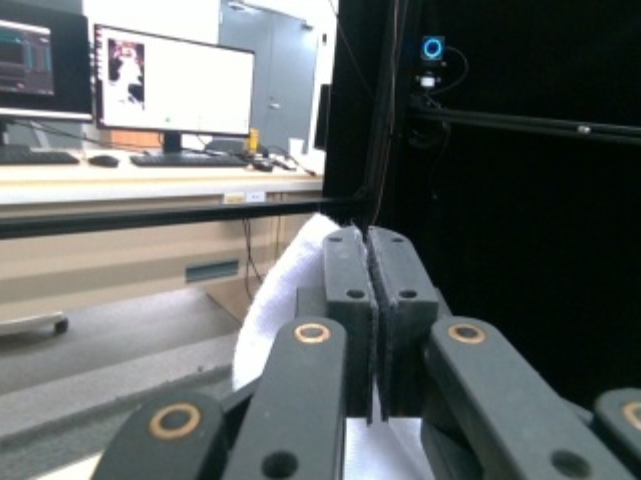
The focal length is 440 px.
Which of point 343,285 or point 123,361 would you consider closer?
point 343,285

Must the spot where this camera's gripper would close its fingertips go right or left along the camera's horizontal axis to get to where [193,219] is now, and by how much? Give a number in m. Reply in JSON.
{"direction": "left", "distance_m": 0.356}

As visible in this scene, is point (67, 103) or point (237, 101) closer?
point (67, 103)

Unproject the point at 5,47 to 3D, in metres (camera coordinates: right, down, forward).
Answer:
(-1.012, -0.620, 1.374)

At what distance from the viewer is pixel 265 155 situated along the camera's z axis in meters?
2.034

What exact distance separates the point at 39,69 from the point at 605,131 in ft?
5.751

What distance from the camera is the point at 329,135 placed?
59.41 inches

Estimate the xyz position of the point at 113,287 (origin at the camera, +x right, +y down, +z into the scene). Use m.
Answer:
(-0.689, 0.156, 1.434)

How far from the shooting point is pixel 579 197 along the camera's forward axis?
1.250 meters

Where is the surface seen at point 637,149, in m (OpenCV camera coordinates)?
(0.828, -0.238, 1.132)

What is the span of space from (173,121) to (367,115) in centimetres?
80.4

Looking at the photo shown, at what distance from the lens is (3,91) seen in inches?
55.51

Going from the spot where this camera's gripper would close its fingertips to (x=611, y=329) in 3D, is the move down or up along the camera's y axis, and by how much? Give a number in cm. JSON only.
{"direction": "down", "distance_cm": 24.1}

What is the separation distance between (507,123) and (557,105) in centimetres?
14.1

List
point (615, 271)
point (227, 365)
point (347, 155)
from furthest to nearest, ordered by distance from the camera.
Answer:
1. point (227, 365)
2. point (347, 155)
3. point (615, 271)

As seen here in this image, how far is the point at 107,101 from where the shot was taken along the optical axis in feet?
5.220

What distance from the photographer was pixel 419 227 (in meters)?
1.708

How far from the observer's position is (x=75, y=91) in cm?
153.5

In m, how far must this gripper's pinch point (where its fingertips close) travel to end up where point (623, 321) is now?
1.368

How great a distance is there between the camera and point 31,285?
4.189ft

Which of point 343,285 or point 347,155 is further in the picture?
point 347,155

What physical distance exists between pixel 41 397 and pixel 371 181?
1355 millimetres

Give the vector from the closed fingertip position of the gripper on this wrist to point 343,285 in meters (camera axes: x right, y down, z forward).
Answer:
(-0.004, 0.001, -0.027)

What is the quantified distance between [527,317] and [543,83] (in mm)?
728

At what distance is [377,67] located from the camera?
4.882 ft

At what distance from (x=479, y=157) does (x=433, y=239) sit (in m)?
0.349

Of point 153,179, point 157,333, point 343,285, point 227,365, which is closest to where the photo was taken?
point 343,285
